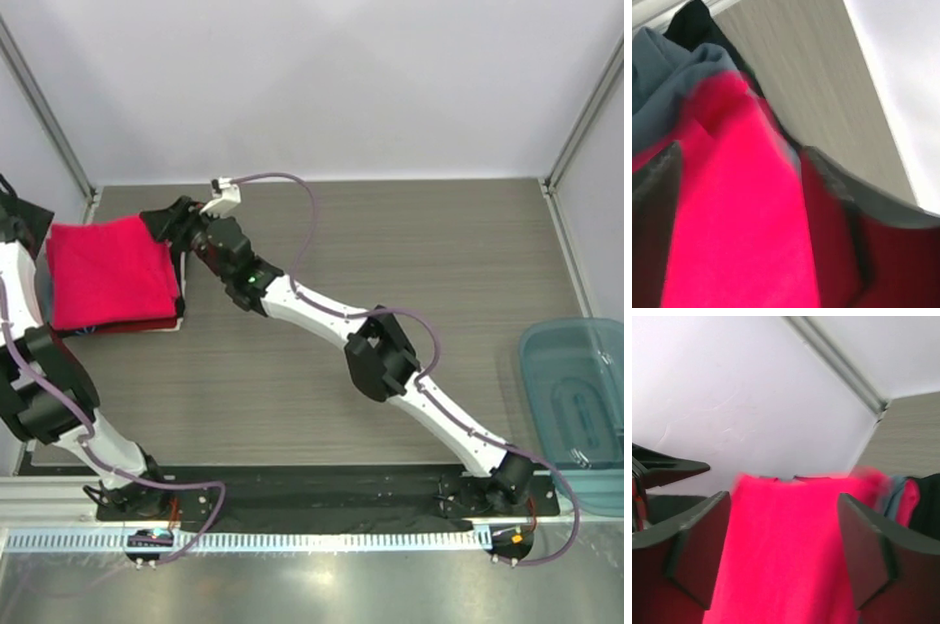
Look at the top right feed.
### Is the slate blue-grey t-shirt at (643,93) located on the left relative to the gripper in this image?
Yes

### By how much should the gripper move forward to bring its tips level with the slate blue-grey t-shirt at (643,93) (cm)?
Along the gripper's pointing direction, the slate blue-grey t-shirt at (643,93) lies ahead of the fingertips by 6.5 centimetres.

